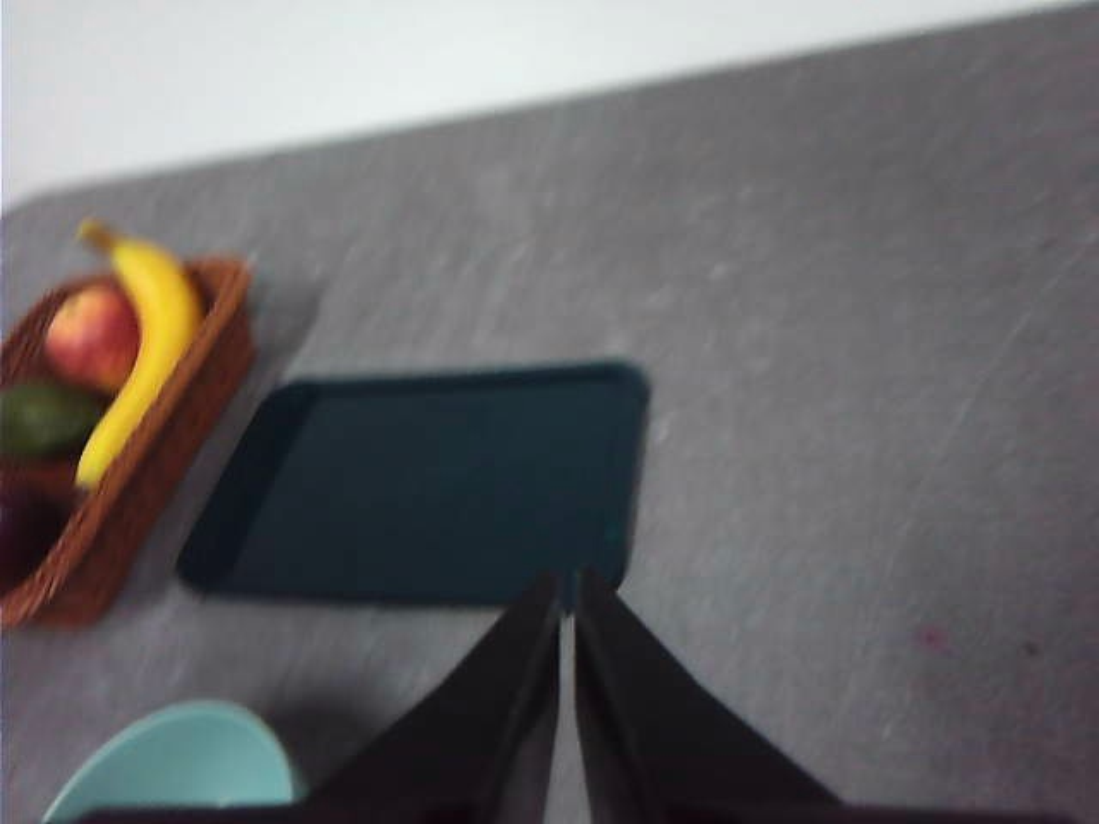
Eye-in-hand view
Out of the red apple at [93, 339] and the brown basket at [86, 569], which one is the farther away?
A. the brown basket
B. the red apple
B. the red apple
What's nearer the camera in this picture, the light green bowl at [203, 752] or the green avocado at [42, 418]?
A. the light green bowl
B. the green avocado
A. the light green bowl
